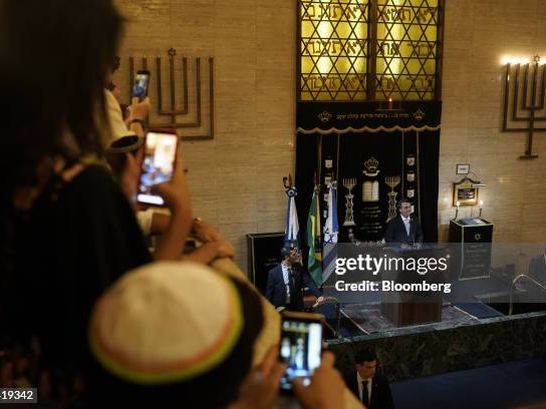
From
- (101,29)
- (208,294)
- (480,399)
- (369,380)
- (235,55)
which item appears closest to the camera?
(208,294)

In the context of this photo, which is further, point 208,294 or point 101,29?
point 101,29

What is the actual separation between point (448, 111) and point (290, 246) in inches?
129

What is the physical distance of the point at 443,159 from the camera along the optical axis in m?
8.16

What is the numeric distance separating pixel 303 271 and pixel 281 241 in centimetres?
79

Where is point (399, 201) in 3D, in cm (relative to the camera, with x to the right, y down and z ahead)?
(182, -4, 775)

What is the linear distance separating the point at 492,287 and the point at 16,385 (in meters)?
7.57

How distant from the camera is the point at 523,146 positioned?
864 cm

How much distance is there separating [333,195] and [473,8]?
3549 mm

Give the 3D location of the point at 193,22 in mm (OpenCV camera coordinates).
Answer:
(-1019, -2326, 6870)

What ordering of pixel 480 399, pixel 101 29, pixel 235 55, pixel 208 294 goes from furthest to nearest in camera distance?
pixel 235 55 > pixel 480 399 > pixel 101 29 > pixel 208 294

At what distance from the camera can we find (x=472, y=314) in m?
6.57

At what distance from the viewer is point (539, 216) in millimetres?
8924

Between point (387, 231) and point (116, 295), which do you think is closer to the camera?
point (116, 295)

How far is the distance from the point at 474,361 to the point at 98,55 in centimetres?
572

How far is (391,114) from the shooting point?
7.69 metres

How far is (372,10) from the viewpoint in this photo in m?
7.47

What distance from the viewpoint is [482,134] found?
834 cm

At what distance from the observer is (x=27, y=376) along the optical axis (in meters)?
1.04

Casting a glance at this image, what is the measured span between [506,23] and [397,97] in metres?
2.11

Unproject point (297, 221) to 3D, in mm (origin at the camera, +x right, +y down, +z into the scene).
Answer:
(328, 221, 7187)

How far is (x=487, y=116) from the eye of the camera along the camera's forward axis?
27.3 feet

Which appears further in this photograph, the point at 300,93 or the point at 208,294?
the point at 300,93
